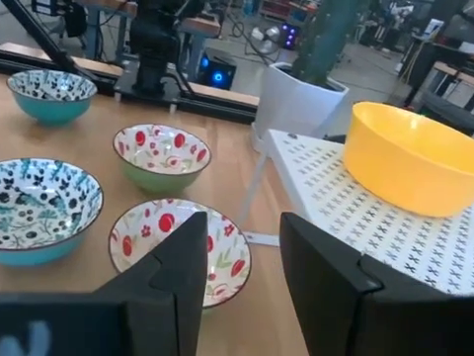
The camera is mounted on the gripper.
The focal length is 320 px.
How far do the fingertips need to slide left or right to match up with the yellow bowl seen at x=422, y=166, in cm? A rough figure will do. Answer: right: 14 cm
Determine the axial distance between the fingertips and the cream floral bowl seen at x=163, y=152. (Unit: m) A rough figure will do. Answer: roughly 0.39 m
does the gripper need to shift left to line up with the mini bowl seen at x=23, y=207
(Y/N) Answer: Y
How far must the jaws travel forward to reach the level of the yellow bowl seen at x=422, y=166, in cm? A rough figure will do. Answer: roughly 12 cm
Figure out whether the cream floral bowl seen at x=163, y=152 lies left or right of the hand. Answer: left
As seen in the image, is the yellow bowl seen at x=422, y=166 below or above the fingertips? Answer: above
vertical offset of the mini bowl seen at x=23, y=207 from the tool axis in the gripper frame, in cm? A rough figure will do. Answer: down: 9 cm
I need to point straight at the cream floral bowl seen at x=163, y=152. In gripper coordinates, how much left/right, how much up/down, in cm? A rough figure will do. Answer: left: 8 cm; down: 8 cm
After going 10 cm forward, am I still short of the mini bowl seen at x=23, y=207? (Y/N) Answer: Y
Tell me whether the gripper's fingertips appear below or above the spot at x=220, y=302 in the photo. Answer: above
